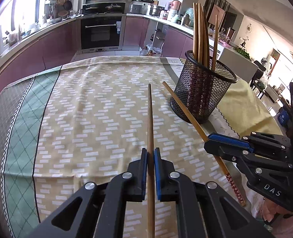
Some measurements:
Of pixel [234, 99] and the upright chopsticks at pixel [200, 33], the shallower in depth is the upright chopsticks at pixel [200, 33].
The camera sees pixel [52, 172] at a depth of 104 mm.
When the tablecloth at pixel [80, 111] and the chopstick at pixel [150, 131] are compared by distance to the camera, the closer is the chopstick.
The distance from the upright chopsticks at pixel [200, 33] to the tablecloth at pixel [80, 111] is 233 mm.
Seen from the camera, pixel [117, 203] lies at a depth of 52 mm.
